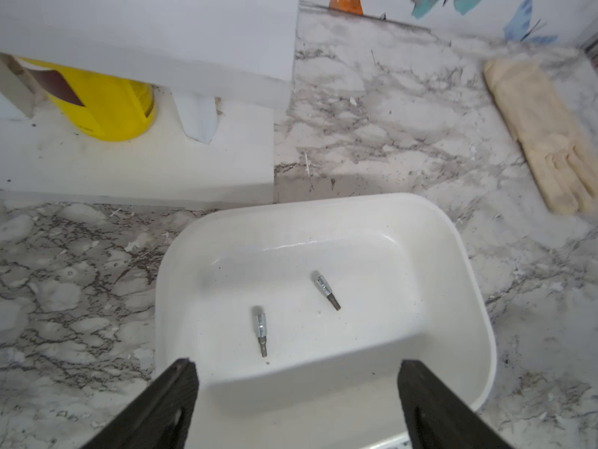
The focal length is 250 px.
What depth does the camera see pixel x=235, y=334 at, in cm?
Roughly 21.8 cm
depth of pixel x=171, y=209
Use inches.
Roughly 9.5 in
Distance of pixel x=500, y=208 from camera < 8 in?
No
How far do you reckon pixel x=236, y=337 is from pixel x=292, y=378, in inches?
Roughly 2.3 in
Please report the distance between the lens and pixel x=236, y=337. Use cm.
Roughly 21.7 cm
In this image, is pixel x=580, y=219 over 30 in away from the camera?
No
